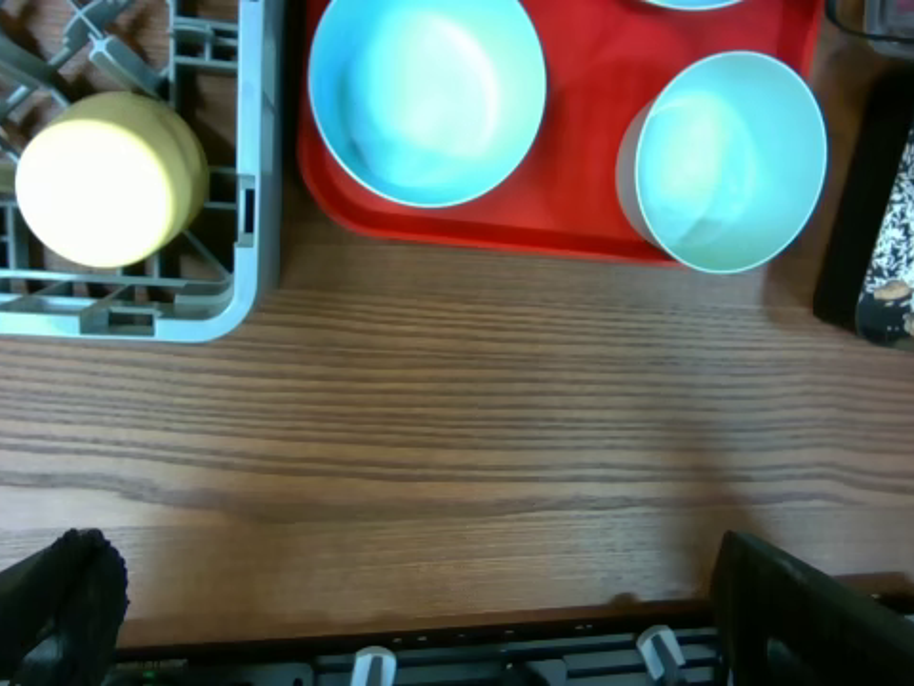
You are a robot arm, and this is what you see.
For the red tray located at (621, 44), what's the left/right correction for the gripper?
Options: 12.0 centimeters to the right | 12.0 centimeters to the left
12.0 centimeters to the right
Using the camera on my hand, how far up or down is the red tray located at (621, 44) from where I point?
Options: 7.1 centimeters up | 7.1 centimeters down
7.1 centimeters up
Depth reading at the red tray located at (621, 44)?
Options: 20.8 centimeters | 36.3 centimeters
36.3 centimeters
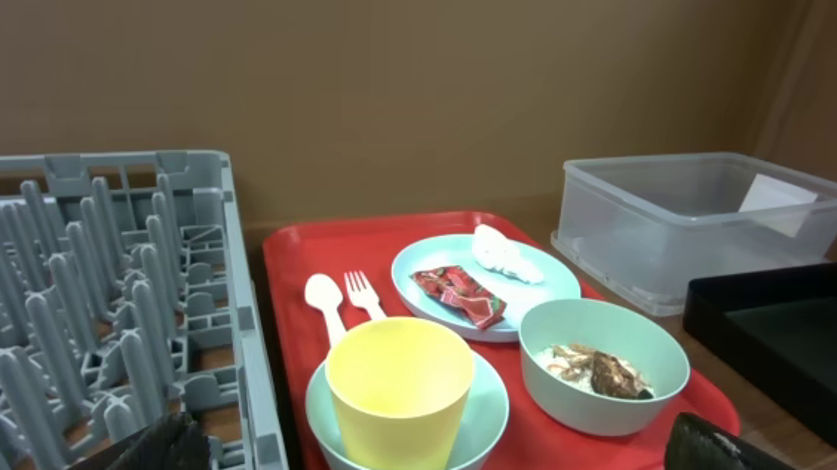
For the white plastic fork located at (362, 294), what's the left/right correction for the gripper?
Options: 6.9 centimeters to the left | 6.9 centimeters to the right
6.9 centimeters to the left
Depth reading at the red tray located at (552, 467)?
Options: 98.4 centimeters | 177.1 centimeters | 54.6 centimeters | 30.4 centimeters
30.4 centimeters
